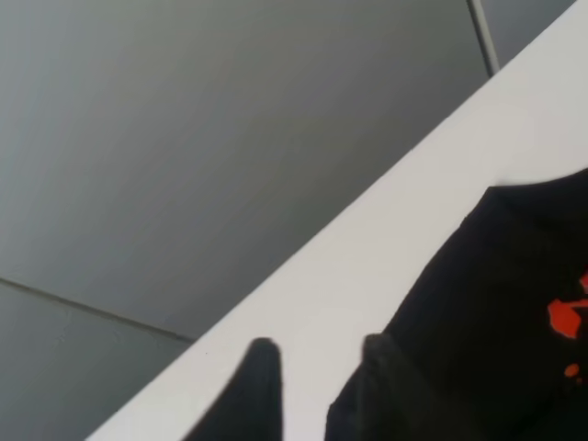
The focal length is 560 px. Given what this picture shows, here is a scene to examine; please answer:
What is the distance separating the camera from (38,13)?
30.2cm

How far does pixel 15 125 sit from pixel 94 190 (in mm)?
74

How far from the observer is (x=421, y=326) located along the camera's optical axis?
0.272 metres

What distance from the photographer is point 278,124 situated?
1.470 feet

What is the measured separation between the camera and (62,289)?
0.435 metres

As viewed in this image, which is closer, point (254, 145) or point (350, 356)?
point (350, 356)

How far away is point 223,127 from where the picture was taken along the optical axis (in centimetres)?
42.1

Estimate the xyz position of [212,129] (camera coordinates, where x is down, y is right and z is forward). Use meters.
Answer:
(-0.066, -0.060, 0.416)

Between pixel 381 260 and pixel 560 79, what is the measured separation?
133 mm

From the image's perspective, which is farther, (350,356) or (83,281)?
(83,281)

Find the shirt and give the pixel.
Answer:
(496,304)

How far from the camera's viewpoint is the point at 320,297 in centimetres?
30.8

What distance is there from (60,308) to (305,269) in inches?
9.13

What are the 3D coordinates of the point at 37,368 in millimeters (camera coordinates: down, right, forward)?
(127, -215, 473)

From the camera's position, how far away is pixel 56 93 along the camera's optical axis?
13.21 inches

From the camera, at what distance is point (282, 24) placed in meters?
0.392

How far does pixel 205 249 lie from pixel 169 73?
0.178 m
